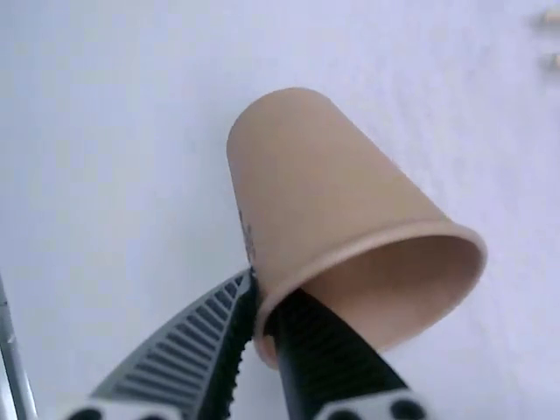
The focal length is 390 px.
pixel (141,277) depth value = 0.273 m
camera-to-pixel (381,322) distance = 0.150 m
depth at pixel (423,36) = 0.161 m
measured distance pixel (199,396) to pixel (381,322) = 0.088 m
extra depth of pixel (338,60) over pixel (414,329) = 0.037 m
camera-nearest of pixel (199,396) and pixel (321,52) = pixel (199,396)
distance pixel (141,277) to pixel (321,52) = 0.188 m
